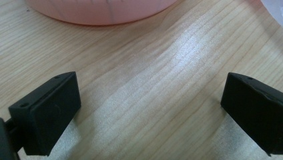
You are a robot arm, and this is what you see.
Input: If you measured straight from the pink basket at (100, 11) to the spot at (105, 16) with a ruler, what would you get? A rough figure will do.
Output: 6 mm
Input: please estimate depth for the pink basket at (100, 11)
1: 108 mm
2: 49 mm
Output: 1
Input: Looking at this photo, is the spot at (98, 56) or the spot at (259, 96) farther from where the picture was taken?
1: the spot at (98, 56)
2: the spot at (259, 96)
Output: 1
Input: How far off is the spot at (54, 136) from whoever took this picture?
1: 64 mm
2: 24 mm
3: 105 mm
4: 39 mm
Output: 1
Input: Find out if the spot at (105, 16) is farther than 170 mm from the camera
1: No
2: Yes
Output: 1
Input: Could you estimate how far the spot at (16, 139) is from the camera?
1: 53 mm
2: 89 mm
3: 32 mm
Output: 1
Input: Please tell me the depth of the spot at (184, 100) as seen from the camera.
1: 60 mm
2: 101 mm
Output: 2
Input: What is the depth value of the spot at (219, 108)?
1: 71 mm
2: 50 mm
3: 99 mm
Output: 3
